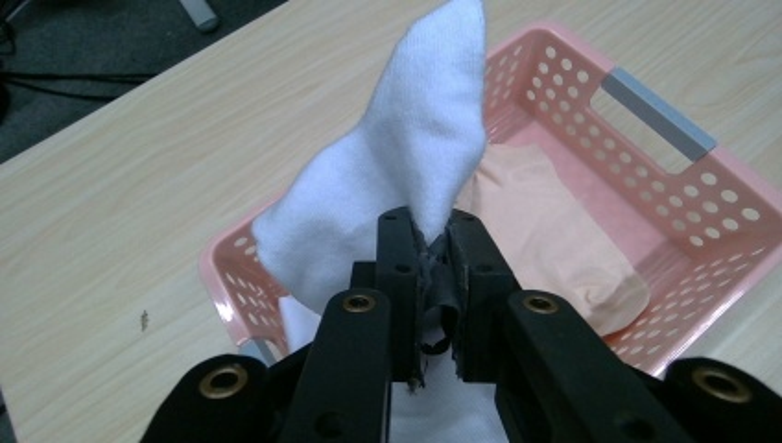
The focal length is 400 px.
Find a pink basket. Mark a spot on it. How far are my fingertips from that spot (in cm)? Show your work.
Where the fingertips would meet: at (425, 248), depth ≈ 11.4 cm
Pink basket: at (690, 222), depth ≈ 27.9 cm
Forward = object depth − fingertip depth = 27.9 − 11.4 = 16.5 cm
Right of the fingertips ≈ 20.1 cm
Down from the fingertips ≈ -0.7 cm
Straight-line distance = √(forward² + right² + down²) = √(16.5² + 20.1² + (-0.7)²) = 26.0 cm
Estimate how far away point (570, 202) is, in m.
0.32
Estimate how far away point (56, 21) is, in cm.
134.8
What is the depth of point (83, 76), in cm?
125.4
